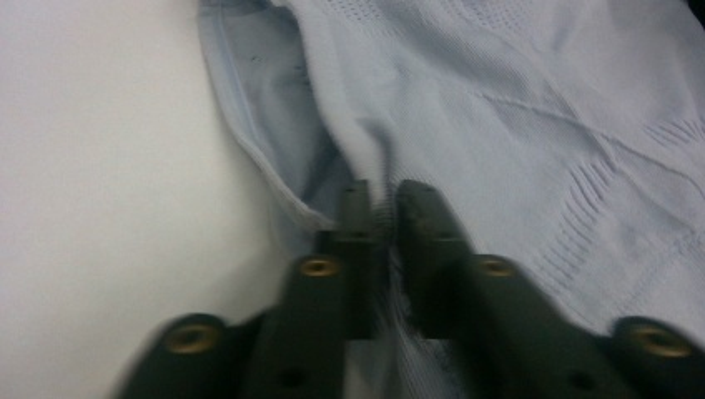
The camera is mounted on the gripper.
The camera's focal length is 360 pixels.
Question: Between the point at 188,42 and the point at 120,200, which is nearer the lens?
Answer: The point at 120,200.

Question: Between the point at 137,201 and the point at 30,25, which is nearer the lens?
Answer: The point at 137,201.

Question: Between the point at 123,67 and the point at 78,128, which is nearer the lens?
Answer: The point at 78,128.

Question: How far from the camera would you say the point at 120,135 is (inches)?
Answer: 6.2 inches.

